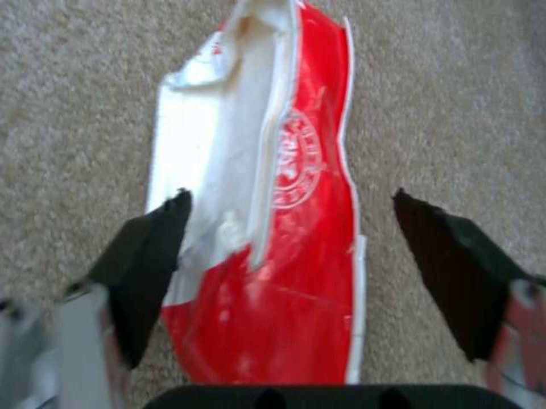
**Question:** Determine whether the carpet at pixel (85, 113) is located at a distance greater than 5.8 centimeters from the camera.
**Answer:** Yes

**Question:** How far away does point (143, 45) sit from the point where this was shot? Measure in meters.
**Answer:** 0.153

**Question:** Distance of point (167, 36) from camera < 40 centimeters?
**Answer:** Yes

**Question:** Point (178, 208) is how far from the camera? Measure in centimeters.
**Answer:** 11.0

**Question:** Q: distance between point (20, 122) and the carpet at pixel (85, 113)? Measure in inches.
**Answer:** 1.0

